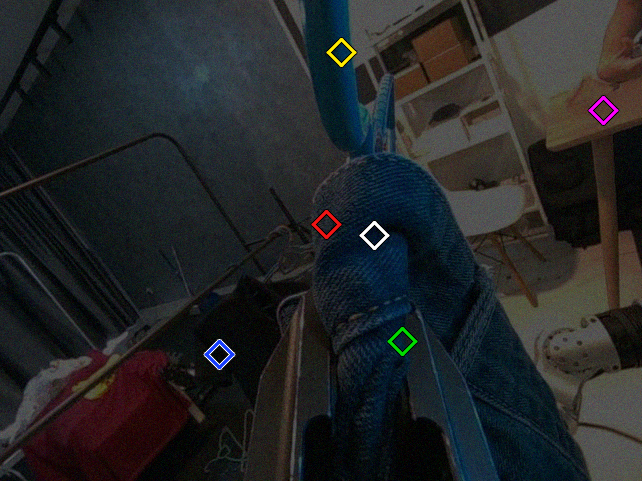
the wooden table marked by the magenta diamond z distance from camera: 105.2 cm.
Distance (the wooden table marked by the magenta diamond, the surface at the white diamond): 125.7 cm.
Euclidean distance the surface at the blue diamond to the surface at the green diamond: 100.9 cm.
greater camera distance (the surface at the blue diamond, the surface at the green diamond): The surface at the blue diamond.
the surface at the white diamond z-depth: 8.2 cm.
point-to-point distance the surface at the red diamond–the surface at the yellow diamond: 3.7 cm.
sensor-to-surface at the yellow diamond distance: 8.7 cm.
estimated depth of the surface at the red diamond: 8.5 cm.
